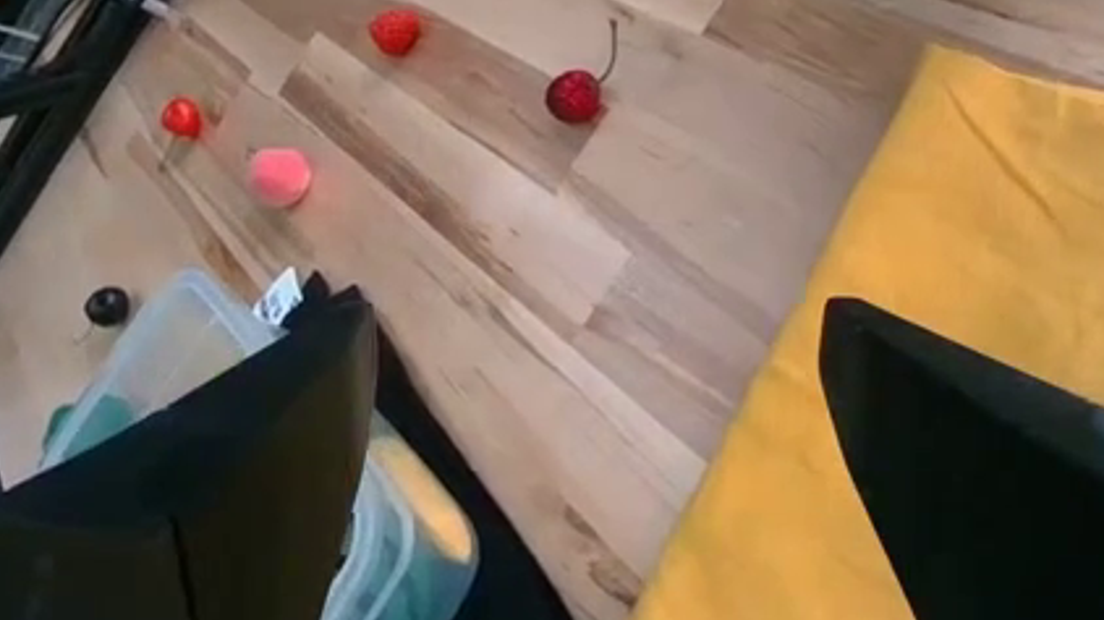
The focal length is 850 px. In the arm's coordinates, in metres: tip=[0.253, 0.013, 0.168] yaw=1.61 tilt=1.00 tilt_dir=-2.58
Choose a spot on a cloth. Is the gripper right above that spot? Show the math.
Cloth: at (1102, 231)
Where the gripper would land: (962, 486)
Offset right in the image ≈ 0.050 m
Offset up in the image ≈ 0.061 m
Image right, in the arm's axes = (cos(yaw), sin(yaw)) = (cos(1.61), sin(1.61)) = (-0.039, 0.999)
Image up, in the arm's axes = (-sin(yaw), cos(yaw)) = (-0.999, -0.039)
Move = offset right × image right + offset up × image up = 0.050 × (-0.039, 0.999) + 0.061 × (-0.999, -0.039) = (-0.063, 0.048) m
New position = tip + move = (0.253, 0.013) + (-0.063, 0.048) = (0.190, 0.061) m
Length of the move = √((-0.063)² + 0.048²) = 0.079 m
Lined up (within 0.02 m)? 0.079 ≥ 0.02, so no
